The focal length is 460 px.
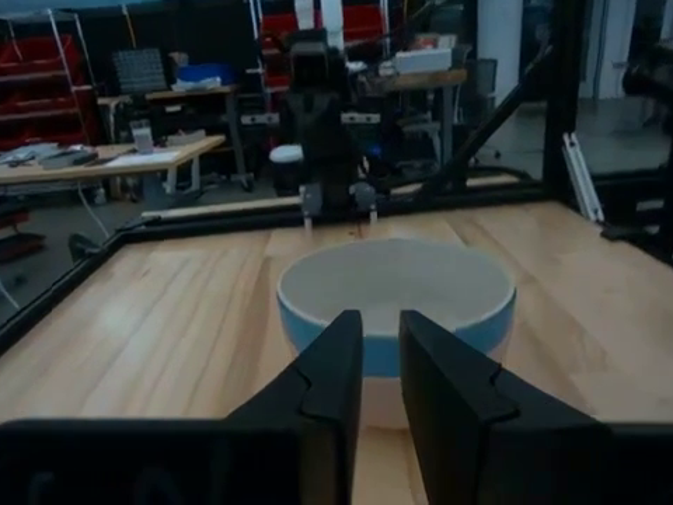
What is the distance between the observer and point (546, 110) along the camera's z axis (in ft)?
2.303

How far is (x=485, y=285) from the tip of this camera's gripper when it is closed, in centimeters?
24.9

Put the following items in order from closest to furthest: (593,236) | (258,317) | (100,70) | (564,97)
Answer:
(258,317) → (593,236) → (564,97) → (100,70)

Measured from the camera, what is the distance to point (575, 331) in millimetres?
398

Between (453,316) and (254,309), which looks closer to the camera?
(453,316)

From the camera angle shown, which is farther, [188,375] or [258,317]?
[258,317]

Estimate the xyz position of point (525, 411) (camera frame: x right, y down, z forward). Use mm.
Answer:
(25, 21, 59)

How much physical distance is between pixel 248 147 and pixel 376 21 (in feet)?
5.103

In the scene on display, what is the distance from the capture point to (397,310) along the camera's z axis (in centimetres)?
40.1

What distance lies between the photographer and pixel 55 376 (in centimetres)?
43.2

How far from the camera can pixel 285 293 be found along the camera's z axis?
328 millimetres

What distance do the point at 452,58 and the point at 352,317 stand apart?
241.9 cm

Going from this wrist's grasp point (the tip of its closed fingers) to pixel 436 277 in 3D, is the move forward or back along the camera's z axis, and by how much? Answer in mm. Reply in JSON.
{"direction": "forward", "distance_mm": 277}

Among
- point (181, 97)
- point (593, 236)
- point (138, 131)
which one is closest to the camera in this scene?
point (593, 236)

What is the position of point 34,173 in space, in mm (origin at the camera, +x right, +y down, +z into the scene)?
(-1363, -357, 2063)

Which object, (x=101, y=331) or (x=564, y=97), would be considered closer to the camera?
(x=101, y=331)

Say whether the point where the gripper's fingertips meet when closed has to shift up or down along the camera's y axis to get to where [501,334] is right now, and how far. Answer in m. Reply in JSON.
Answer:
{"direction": "down", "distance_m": 0.031}

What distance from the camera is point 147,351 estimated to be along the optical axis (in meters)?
0.454

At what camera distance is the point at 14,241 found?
10.835ft

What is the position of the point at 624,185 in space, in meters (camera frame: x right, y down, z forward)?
(0.465, -0.108, 0.718)

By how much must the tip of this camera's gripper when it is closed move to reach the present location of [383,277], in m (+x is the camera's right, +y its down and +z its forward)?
(0.029, 0.002, 0.295)

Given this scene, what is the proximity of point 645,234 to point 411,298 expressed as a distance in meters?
0.364

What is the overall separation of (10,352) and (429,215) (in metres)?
0.581

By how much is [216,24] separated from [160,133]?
2093 mm

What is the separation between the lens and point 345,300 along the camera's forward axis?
399 millimetres

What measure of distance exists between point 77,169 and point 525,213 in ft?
6.557

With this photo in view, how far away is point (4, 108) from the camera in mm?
4241
